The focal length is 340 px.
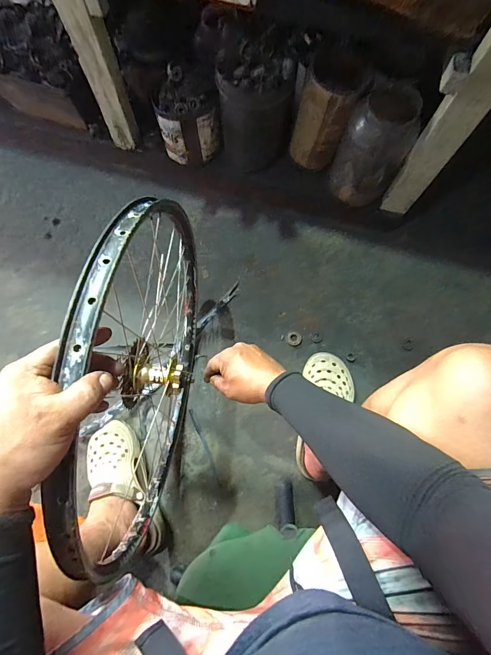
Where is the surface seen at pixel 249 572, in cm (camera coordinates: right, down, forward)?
(0.6, 35.4, 49.5)

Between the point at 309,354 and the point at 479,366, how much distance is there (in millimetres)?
519

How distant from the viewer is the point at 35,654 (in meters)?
0.273

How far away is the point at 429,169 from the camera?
726 millimetres

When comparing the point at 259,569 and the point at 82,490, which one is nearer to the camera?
the point at 259,569

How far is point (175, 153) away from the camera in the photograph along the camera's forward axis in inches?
34.72

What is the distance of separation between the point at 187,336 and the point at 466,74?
0.718m

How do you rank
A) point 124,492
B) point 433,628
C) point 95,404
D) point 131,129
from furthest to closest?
point 131,129, point 124,492, point 433,628, point 95,404

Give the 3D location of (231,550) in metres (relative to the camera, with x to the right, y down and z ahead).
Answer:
(-0.021, 0.330, 0.508)

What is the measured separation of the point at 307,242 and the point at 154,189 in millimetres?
475

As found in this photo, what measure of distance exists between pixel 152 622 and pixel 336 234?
912 mm

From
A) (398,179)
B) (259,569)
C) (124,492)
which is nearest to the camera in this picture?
(259,569)

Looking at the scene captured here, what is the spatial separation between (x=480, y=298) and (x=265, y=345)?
0.575 meters

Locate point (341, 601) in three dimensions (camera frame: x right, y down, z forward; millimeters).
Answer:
(102, 290, 363)

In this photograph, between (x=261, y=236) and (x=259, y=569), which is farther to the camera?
(x=261, y=236)

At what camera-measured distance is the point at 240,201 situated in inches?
36.75

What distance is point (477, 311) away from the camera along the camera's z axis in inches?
34.77

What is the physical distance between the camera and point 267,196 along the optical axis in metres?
0.944

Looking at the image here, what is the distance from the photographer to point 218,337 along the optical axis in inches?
35.46

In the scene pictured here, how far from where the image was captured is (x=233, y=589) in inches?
18.89

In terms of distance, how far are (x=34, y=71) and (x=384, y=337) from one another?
105.2 cm

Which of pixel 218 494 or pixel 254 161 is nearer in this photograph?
pixel 218 494

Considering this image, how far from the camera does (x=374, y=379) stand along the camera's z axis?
0.878 metres
